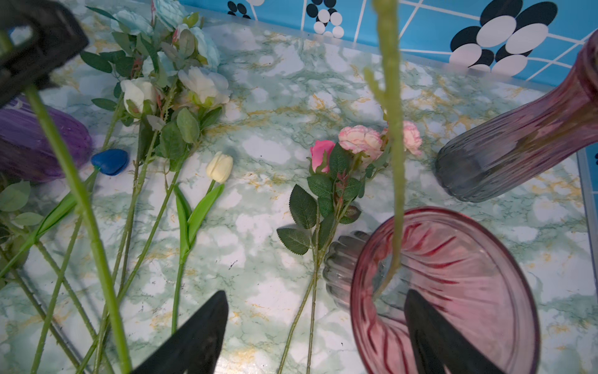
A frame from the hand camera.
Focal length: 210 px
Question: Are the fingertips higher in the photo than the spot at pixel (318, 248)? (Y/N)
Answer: N

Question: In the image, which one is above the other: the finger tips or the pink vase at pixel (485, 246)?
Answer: the pink vase at pixel (485, 246)

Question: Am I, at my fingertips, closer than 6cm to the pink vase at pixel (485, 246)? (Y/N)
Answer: N

